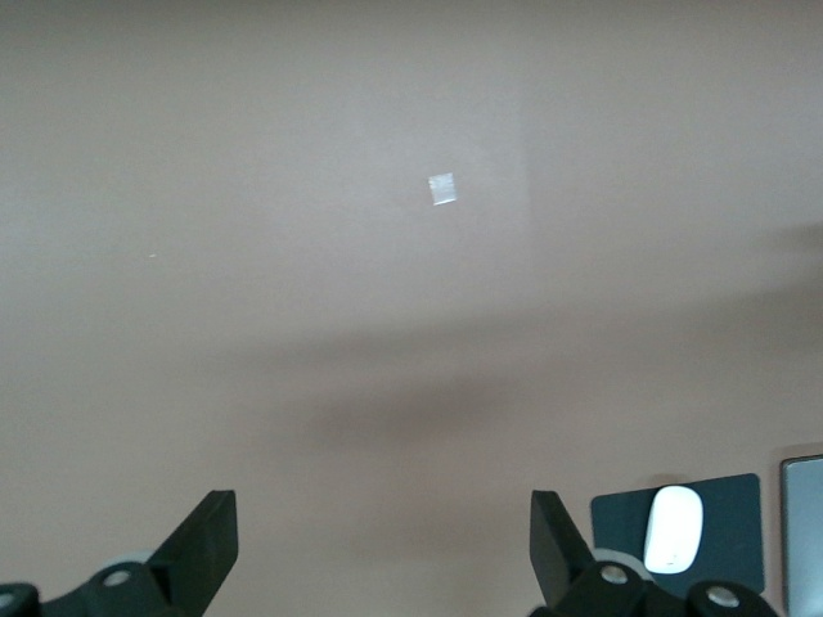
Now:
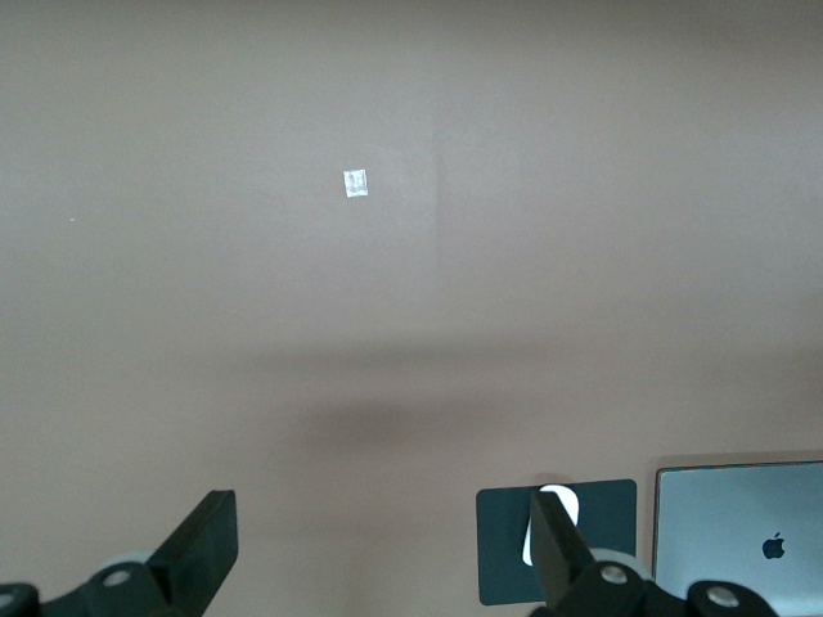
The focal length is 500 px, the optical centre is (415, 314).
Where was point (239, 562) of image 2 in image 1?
[350, 590]
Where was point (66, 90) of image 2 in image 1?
[136, 121]
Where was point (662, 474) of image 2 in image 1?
[788, 466]
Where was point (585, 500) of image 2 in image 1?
[708, 500]
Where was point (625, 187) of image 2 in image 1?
[730, 164]
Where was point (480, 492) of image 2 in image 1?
[594, 500]
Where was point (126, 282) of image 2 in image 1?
[212, 314]
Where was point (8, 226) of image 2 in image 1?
[90, 268]
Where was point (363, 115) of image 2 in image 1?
[445, 115]
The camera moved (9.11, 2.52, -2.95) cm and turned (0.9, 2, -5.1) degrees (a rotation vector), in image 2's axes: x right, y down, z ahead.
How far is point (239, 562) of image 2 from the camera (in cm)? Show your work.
Match in image 1: (350, 590)
Lens distortion: small
Without the rotation = (350, 590) rotated by (-0.9, -2, 5.1) degrees = (306, 594)
Shift in x = 306 - 239 = 67 px
Pixels from centre = 306 - 415 = -109 px
Depth = (focal length · move right - pixels from centre · move ahead) / shift = (500 · 9.11 - (-109) · (-2.95)) / 67 = (4555 - 321.55) / 67 = 4233.45 / 67 = 63.2 cm
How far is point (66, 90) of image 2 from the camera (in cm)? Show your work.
Match in image 1: (136, 121)
Lens distortion: small
Without the rotation = (136, 121) rotated by (-0.9, -2, 5.1) degrees = (133, 101)
Shift in x = 133 - 66 = 67 px
Pixels from centre = 133 - 415 = -282 px
Depth = (focal length · move right - pixels from centre · move ahead) / shift = (500 · 9.11 - (-282) · (-2.95)) / 67 = (4555 - 831.9) / 67 = 3723.1 / 67 = 55.6 cm
